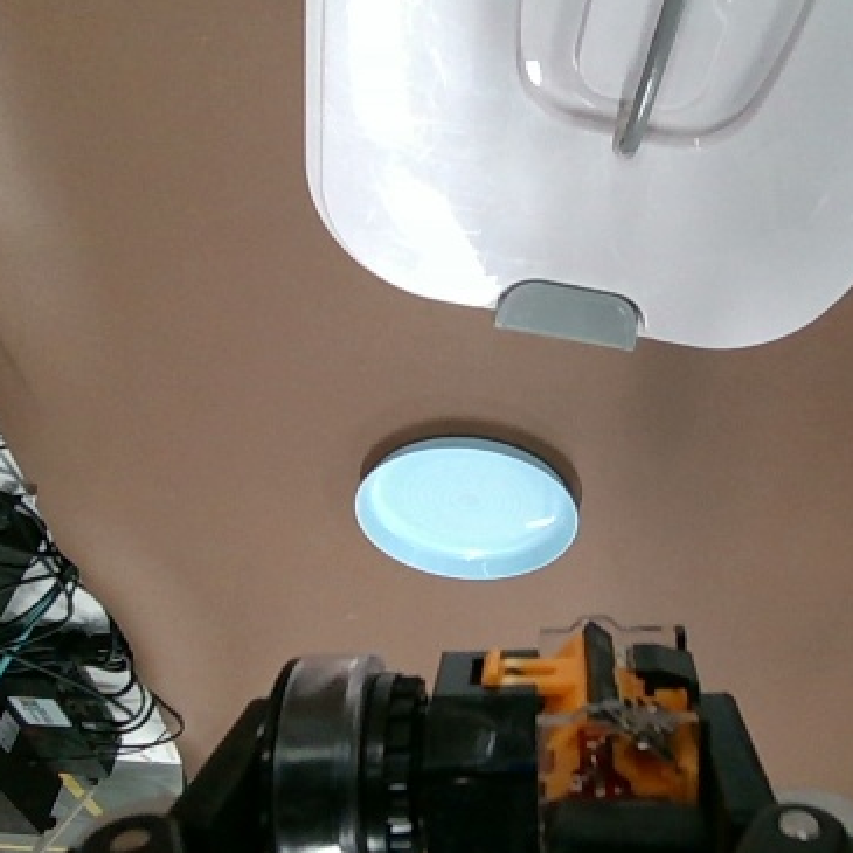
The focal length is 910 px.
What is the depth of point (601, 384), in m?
0.658
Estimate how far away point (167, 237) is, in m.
0.578
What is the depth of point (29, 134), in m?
0.525
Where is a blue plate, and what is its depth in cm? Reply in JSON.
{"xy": [468, 508], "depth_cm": 76.8}
